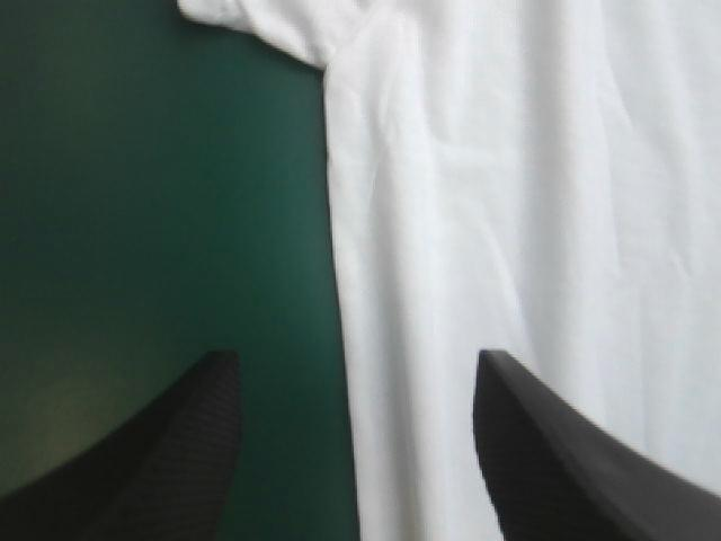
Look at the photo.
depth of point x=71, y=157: 21.1 centimetres.
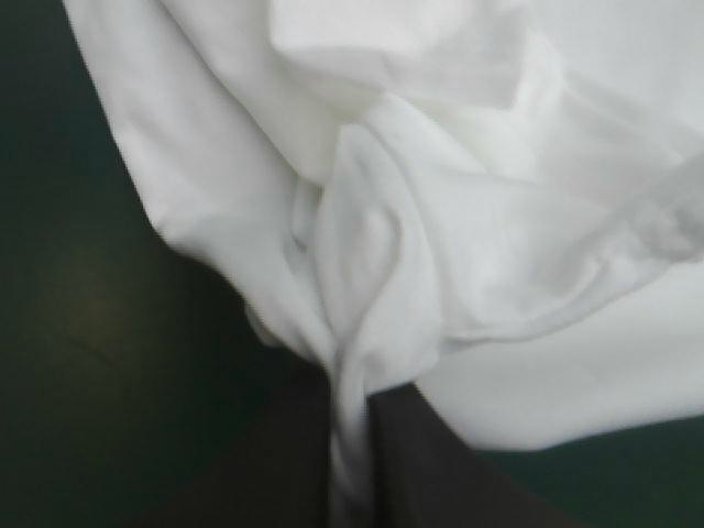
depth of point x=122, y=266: 19.6 centimetres.
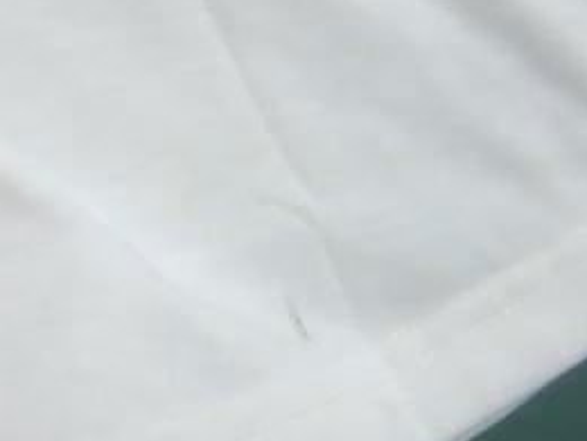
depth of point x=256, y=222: 19.8 centimetres.
